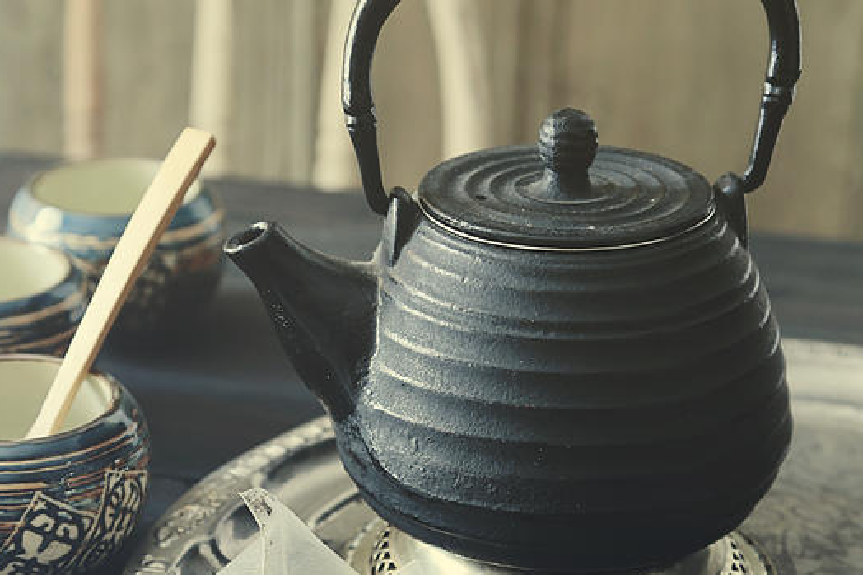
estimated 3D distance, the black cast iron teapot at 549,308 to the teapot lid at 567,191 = 4.3 centimetres
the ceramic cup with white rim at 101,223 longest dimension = 7.9 centimetres
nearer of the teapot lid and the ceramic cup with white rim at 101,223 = the teapot lid
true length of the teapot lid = 8.2 centimetres
